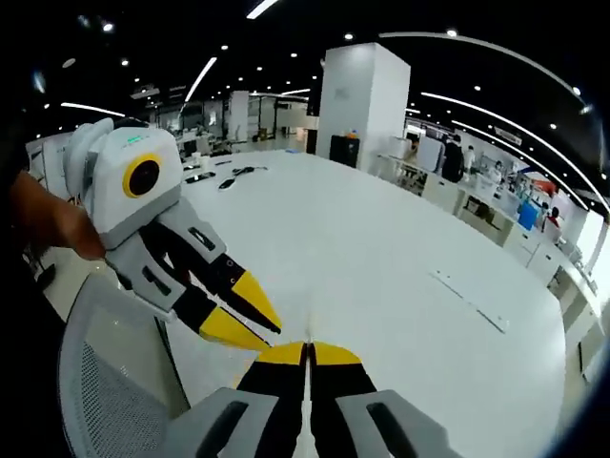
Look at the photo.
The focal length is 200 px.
Between the spot at (383, 349) and the spot at (301, 147), what's the distance?
A: 552 centimetres
B: 1164 centimetres
Answer:
A: 552 centimetres
Between the spot at (263, 404) and the spot at (288, 293), what's the distance?
A: 16 centimetres
B: 33 centimetres
C: 23 centimetres
D: 48 centimetres
Answer:
B: 33 centimetres
Between the spot at (435, 313) and the spot at (344, 166), what's the distance?
A: 122 centimetres
B: 81 centimetres
Answer:
A: 122 centimetres
What distance separates the spot at (301, 147) from the camera?
A: 2071 centimetres
B: 1018 centimetres
C: 501 centimetres
D: 246 centimetres
Answer:
C: 501 centimetres
please estimate depth for the spot at (191, 98)
A: 842 centimetres
B: 3392 centimetres
C: 419 centimetres
D: 1690 centimetres
Answer:
C: 419 centimetres
Camera-to-spot at (435, 313) range?
A: 35 centimetres
B: 22 centimetres
Answer:
A: 35 centimetres
